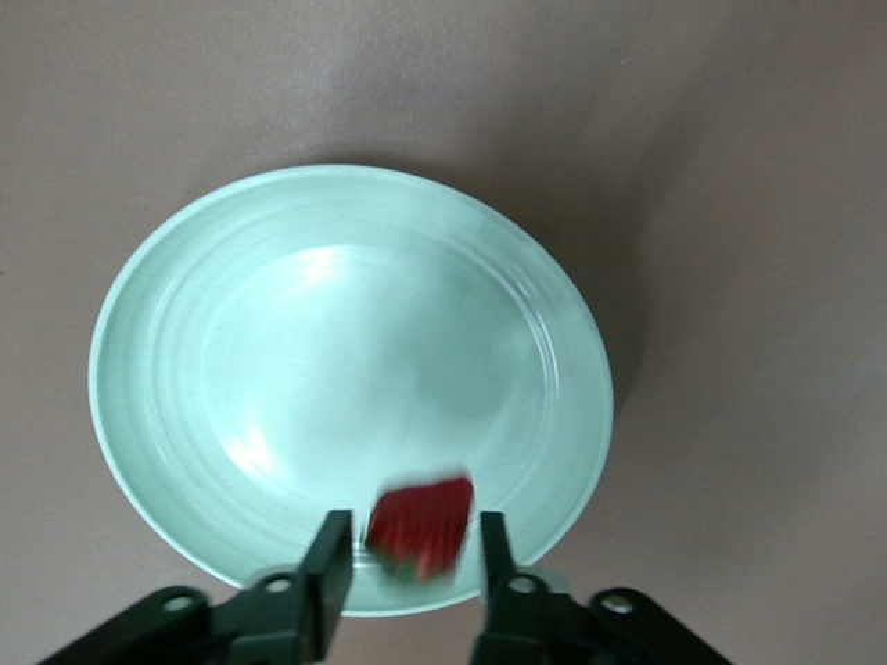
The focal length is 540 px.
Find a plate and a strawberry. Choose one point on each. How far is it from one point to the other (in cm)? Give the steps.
Plate: at (330, 333), depth ≈ 21.3 cm
Strawberry: at (417, 520), depth ≈ 14.8 cm
Offset across the image ≈ 6.5 cm
Depth offset = 21.3 - 14.8 = 6.5 cm
Straight-line distance = √(offset across the image² + depth offset²) = √(6.5² + 6.5²) = 9.2 cm
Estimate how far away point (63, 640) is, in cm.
28.1
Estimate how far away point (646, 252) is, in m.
0.206
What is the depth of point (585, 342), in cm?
19.7
